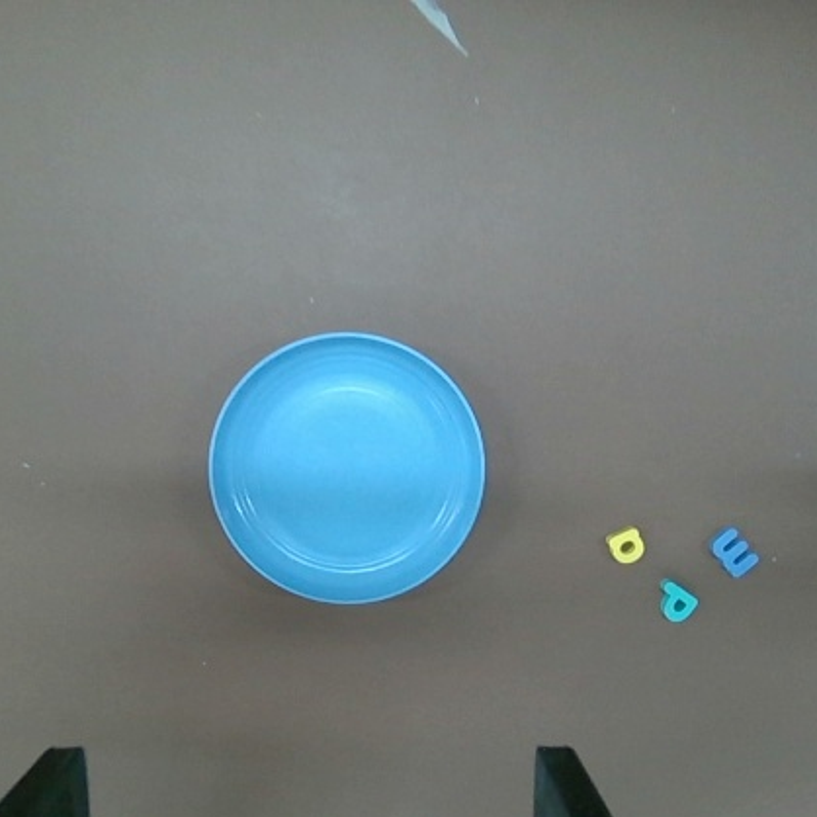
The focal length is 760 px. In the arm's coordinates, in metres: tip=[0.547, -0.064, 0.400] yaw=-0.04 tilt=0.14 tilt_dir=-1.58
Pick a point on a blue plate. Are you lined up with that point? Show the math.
Blue plate: at (344, 458)
Where the gripper would land: (345, 439)
Error right in the image ≈ 0.000 m
Error up in the image ≈ -0.014 m
Image right, in the arm's axes = (cos(yaw), sin(yaw)) = (cos(-0.04), sin(-0.04)) = (0.999, -0.040)
Image up, in the arm's axes = (-sin(yaw), cos(yaw)) = (0.040, 0.999)
Move = error right × image right + error up × image up = 0.000 × (0.999, -0.040) + (-0.014) × (0.040, 0.999) = (-0.001, -0.014) m
New position = tip + move = (0.547, -0.064) + (-0.001, -0.014) = (0.546, -0.078) m
Distance to move = √((-0.001)² + (-0.014)²) = 0.014 m
Lined up (within 0.02 m)? 0.014 < 0.02, so yes
